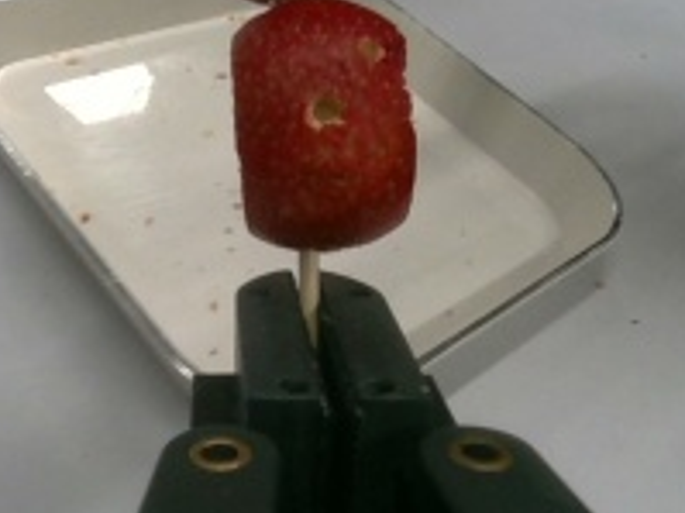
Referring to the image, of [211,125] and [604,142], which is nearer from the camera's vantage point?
[211,125]

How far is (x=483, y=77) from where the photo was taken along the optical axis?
248 mm

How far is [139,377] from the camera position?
154 millimetres

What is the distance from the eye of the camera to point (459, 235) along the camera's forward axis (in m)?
0.22

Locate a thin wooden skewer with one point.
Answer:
(311, 280)

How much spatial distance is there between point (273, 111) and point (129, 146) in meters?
0.13

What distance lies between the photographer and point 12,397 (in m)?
0.14

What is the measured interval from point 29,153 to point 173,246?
0.05 m

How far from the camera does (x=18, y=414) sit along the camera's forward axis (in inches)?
5.46

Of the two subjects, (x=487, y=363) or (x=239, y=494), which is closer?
(x=239, y=494)

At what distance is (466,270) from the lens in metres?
0.21

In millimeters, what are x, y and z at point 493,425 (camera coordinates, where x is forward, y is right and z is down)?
(178, 34, 39)

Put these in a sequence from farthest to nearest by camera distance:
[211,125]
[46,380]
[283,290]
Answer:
[211,125]
[46,380]
[283,290]

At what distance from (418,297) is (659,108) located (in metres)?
0.17

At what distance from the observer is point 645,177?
0.902 feet

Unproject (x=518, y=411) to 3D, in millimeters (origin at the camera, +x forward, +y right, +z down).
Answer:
(183, 40, 37)

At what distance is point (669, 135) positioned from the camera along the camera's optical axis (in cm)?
30.1

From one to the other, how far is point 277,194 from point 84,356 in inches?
3.49
